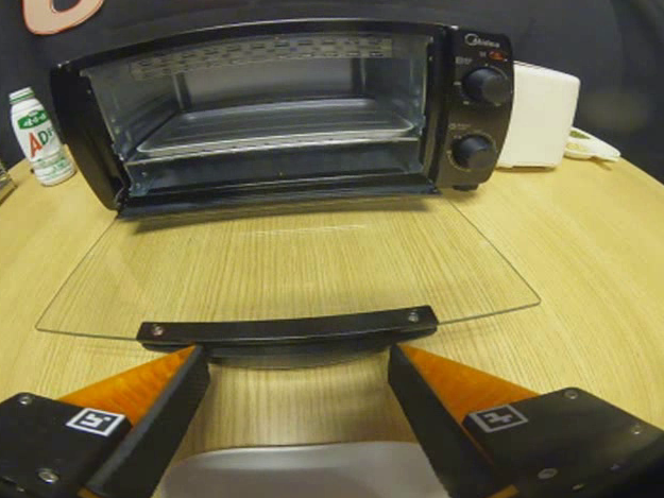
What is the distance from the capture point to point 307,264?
24.9 cm

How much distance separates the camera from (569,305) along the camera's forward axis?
0.209 metres

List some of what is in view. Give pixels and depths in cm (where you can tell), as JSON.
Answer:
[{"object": "white plate", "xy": [249, 480], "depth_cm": 12.9}, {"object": "toaster oven", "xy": [290, 115], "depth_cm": 32.9}, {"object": "table", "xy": [619, 263]}]

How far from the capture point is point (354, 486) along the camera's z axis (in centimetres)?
12.7

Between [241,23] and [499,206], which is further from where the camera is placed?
[499,206]

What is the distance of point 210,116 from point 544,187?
15.01 inches

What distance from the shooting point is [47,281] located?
0.235 metres

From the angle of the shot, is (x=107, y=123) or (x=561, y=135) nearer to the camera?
(x=107, y=123)

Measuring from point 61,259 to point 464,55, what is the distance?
0.395m

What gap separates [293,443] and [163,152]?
25.9cm

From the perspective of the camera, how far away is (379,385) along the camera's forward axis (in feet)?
0.587

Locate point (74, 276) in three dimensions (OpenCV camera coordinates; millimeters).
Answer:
(-220, 30, 239)

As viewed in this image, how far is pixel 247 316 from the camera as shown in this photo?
215 millimetres

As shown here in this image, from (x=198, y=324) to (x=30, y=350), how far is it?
0.171 metres

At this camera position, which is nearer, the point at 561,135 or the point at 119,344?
the point at 119,344

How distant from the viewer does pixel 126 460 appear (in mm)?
61

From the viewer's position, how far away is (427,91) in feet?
0.743

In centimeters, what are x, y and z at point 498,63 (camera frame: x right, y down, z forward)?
(12.4, -14.9, 19.3)
